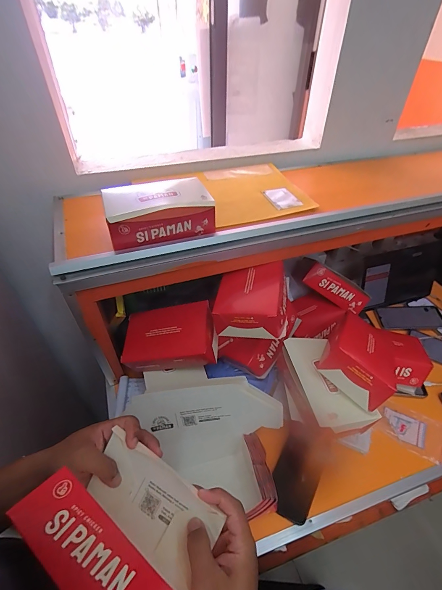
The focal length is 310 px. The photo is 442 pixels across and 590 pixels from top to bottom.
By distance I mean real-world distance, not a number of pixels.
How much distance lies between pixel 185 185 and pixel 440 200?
0.535m

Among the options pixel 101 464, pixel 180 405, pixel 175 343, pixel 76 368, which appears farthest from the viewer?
pixel 76 368

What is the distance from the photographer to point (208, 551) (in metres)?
0.295

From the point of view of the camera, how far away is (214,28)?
73.40 inches

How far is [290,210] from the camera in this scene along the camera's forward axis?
0.628m

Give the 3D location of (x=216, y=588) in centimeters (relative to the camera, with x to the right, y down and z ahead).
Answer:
(-0.5, 28.5, 27.2)

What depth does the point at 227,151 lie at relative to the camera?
79.1cm

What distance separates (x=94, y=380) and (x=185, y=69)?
211.4cm

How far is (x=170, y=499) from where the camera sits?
34.9 centimetres

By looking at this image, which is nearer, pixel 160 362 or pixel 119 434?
pixel 119 434

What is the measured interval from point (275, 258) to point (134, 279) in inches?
10.36

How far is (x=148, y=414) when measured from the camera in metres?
0.492

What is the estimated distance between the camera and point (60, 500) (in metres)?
0.275

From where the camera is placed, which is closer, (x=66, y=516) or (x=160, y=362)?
(x=66, y=516)

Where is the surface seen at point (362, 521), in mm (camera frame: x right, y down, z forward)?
(499, 803, 1008)

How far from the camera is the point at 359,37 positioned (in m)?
0.697

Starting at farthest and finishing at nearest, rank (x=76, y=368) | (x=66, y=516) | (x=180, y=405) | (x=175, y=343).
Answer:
(x=76, y=368), (x=175, y=343), (x=180, y=405), (x=66, y=516)

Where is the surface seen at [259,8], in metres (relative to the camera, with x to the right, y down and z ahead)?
(0.232, -1.731, 2.043)

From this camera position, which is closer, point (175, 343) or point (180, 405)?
point (180, 405)

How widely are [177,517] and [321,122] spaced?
881mm

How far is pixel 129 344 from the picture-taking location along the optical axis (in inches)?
23.29

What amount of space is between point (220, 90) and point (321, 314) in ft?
6.410

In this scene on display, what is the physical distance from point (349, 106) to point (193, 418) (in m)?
0.794
